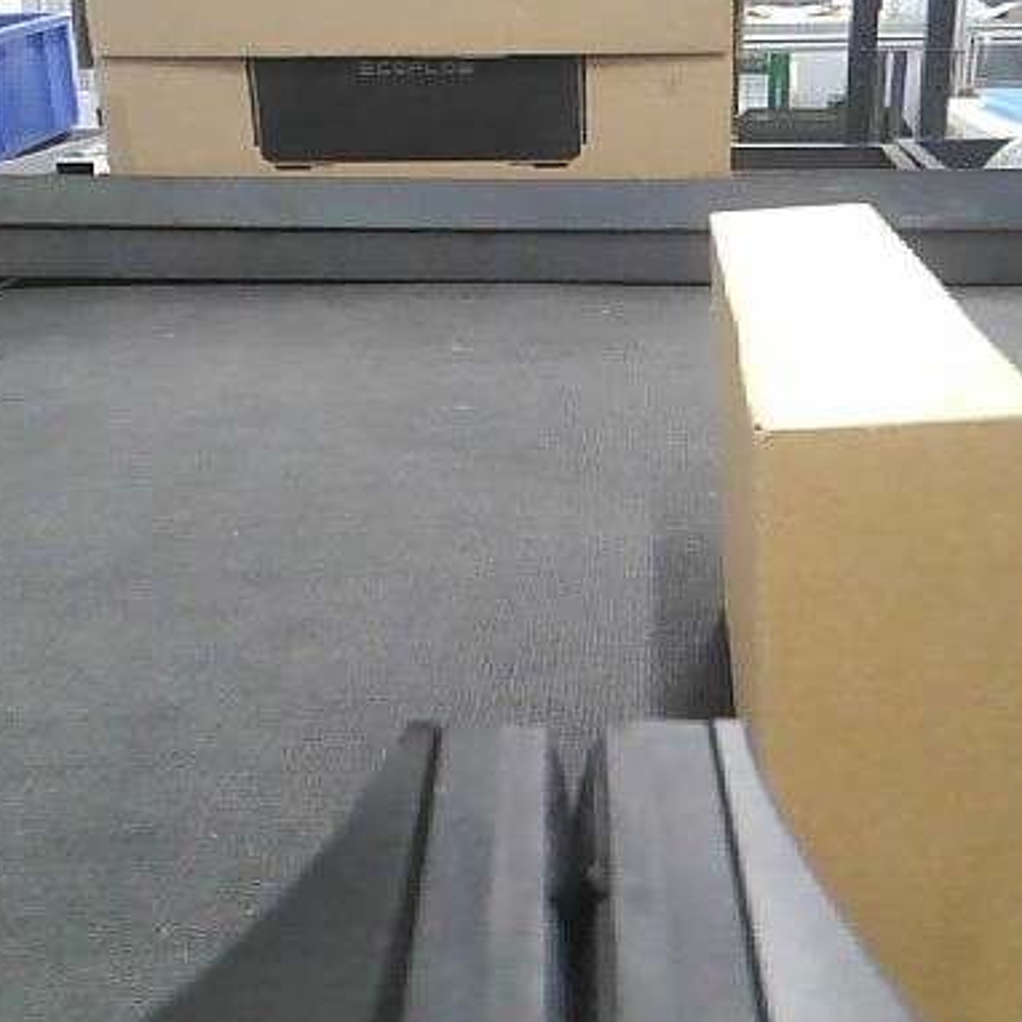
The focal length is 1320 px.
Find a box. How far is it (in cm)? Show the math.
Location: (523, 12)
Endpoints: (89, 16), (737, 16)
Size in pixels = 737 - 89 = 648 px
Actual size ~ 45.7 cm
Depth = focal length * actual size / size in pixels = 1320 * 45.7 / 648 = 93.1 cm
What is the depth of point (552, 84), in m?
0.956
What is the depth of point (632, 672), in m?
0.448
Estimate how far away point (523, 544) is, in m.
0.549
